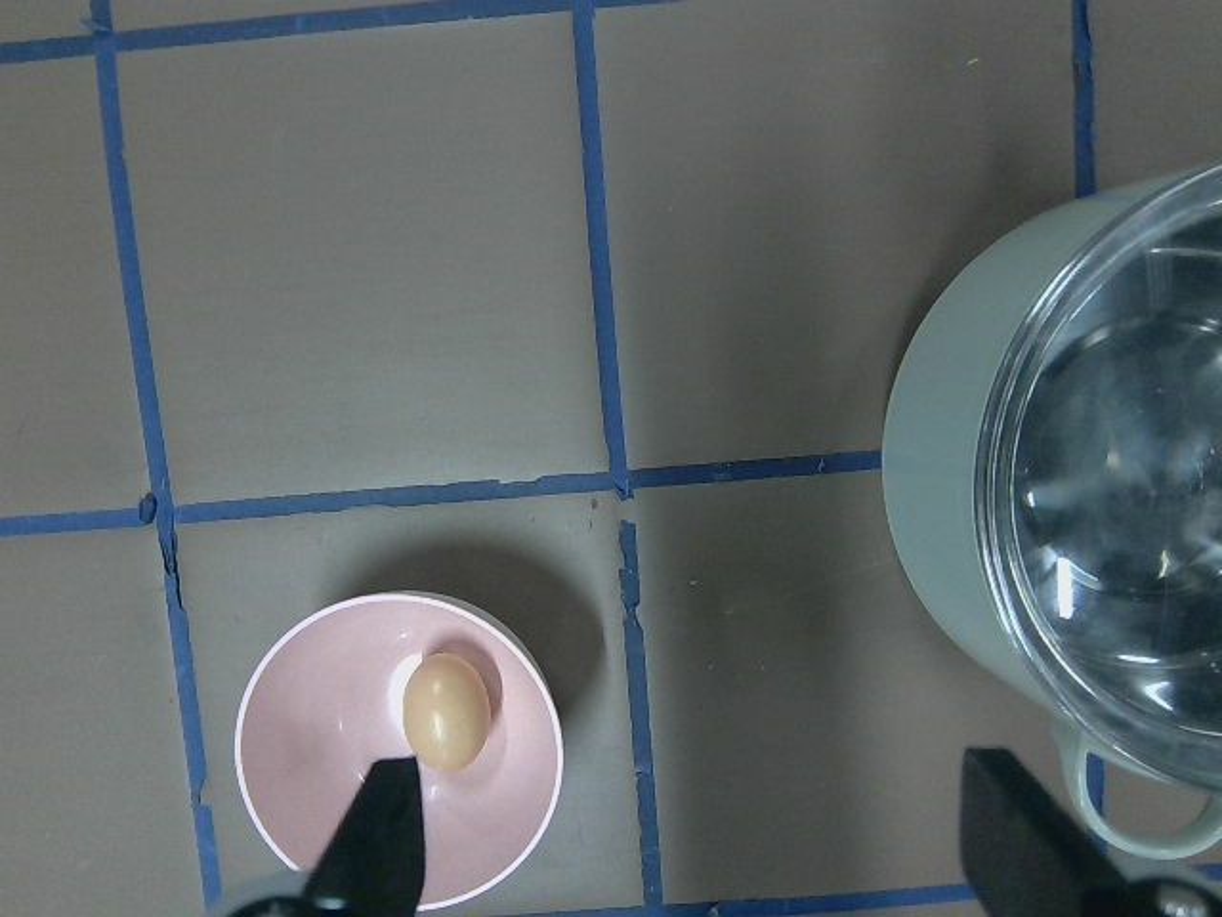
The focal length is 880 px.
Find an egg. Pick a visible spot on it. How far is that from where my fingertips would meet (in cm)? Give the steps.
Where the fingertips would meet: at (684, 778), depth ≈ 16.0 cm
Egg: at (447, 711), depth ≈ 43.2 cm
Ahead = object depth - fingertip depth = 43.2 - 16.0 = 27.2 cm
Right of the fingertips ≈ -9.6 cm
Down from the fingertips ≈ 6.6 cm
Distance = sqrt(ahead^2 + right^2 + down^2) = sqrt(27.2^2 + (-9.6)^2 + 6.6^2) = 29.6 cm
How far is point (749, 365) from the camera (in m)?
0.450
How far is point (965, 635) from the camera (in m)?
0.388
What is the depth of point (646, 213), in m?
0.443
